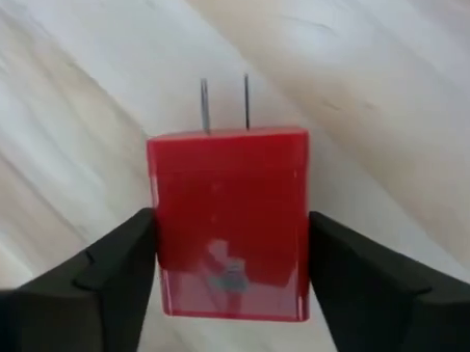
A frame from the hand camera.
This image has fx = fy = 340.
Input: Approach-axis distance from fingertips to the prongs at [205, 106], please.
Output: Estimated 2.2 centimetres.
Input: Sighting down the gripper, is the prongs at [205, 106] within 5.1 centimetres of that line? Answer yes or no.
Output: yes
Input: What lateral offset separates the red block at [229, 222] from the gripper's fingertips?
Output: It comes to 0.2 centimetres left.
